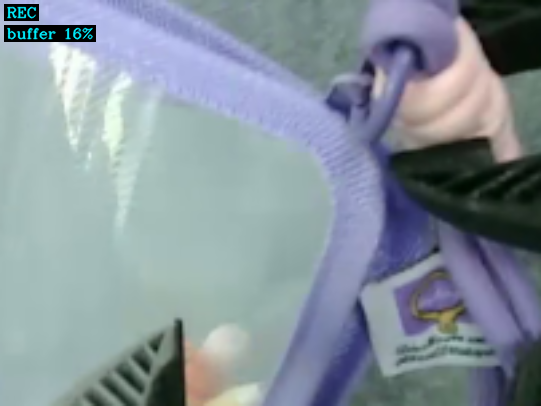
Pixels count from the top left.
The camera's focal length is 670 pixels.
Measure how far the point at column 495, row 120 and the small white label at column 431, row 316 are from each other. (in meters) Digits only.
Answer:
0.043
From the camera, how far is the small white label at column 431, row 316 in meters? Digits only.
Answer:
0.129
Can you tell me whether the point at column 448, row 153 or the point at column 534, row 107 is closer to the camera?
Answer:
point at column 448, row 153
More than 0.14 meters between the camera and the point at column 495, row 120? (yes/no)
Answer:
No.
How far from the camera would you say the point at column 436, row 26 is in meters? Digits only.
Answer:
0.092
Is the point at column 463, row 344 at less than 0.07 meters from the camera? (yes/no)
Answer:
No.
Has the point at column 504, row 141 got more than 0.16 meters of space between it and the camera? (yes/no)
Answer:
No.
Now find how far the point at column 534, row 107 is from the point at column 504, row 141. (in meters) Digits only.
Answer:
0.277
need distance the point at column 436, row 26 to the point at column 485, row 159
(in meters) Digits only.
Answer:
0.021
